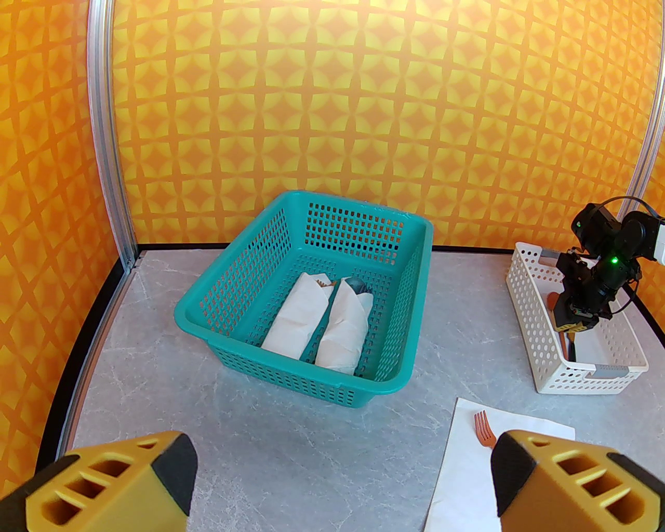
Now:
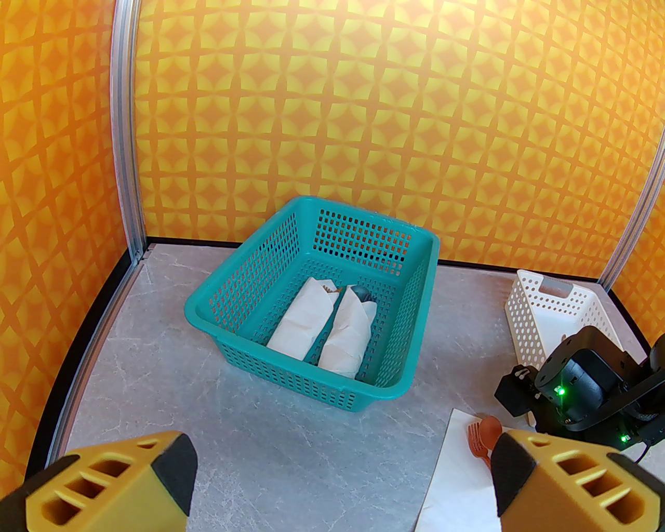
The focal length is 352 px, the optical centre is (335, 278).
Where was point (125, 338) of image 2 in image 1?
[121, 349]
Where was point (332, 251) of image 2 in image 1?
[324, 245]
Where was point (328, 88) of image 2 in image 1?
[307, 79]
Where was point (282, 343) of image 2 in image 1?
[277, 342]
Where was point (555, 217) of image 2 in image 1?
[550, 195]
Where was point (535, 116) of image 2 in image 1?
[522, 93]
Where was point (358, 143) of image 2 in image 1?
[342, 132]
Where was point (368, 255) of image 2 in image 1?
[361, 246]
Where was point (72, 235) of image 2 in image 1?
[61, 248]
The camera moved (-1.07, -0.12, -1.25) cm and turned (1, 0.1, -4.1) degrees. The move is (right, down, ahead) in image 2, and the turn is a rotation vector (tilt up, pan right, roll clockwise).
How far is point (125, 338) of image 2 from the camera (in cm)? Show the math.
Same point in image 1: (121, 349)
Lens distortion: too large to triangulate
Depth by eye ≈ 43.5 cm
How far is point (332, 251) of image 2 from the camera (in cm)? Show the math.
Same point in image 1: (324, 245)
Lens distortion: small
With the camera's turn undone = (324, 245) rotated by (-1, -0.1, 4.1) degrees = (326, 250)
Shift in x = 326 - 332 = -6 px, too small to triangulate
Depth by eye ≈ 63.8 cm
